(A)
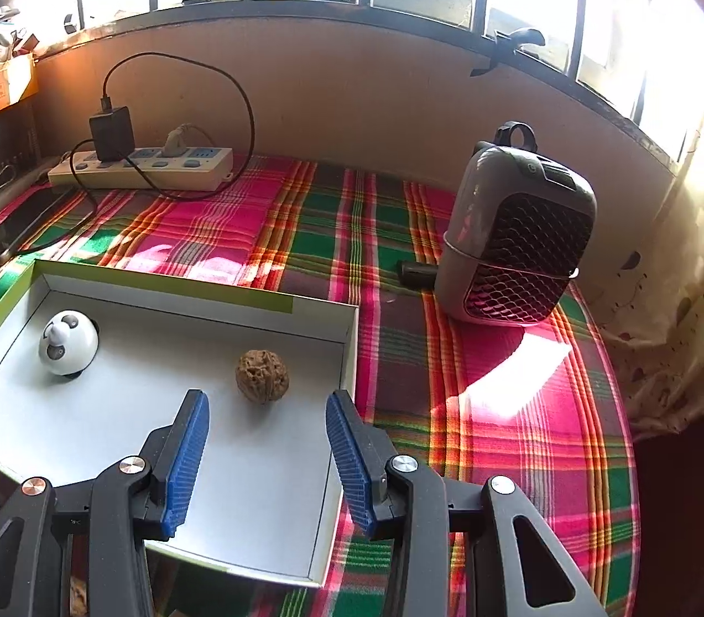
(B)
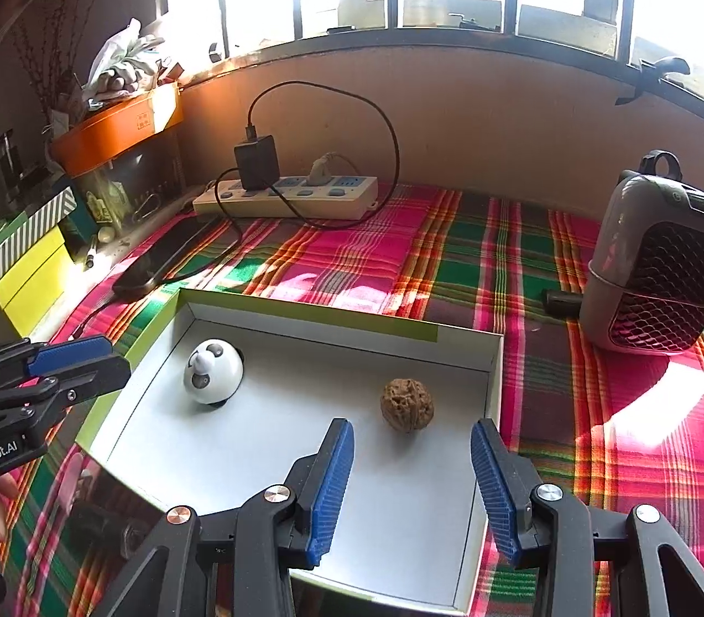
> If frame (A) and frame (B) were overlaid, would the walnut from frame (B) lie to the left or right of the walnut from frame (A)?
right
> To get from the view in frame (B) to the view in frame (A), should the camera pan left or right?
right
